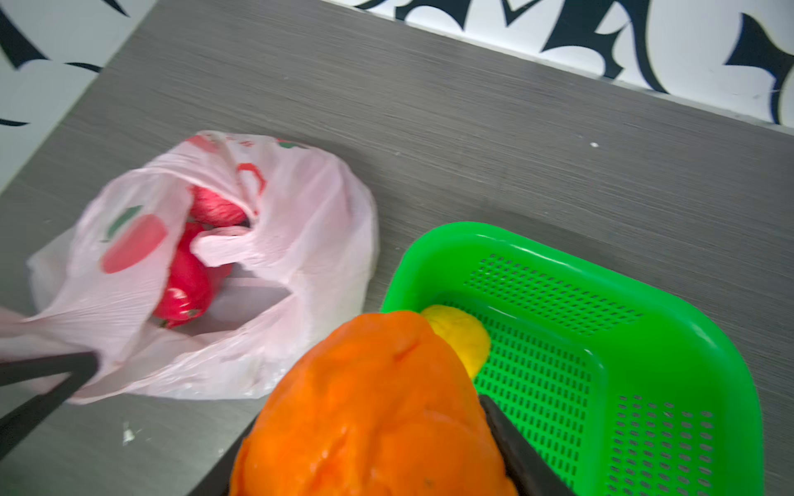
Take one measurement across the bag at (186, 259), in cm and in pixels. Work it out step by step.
Real size ≈ 20.8 cm
Endpoints: (183, 142), (191, 398)
Apparent size = √((191 - 183)² + (398 - 142)²) = 256 px
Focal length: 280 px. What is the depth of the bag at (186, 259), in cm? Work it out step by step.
Depth = focal length · real size / apparent size = 280 · 20.8 / 256 = 22.8 cm
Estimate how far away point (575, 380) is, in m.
0.280
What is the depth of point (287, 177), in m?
0.232
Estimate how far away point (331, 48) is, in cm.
42.7
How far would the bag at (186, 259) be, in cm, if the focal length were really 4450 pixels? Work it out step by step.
Depth = focal length · real size / apparent size = 4450 · 20.8 / 256 = 361.6 cm
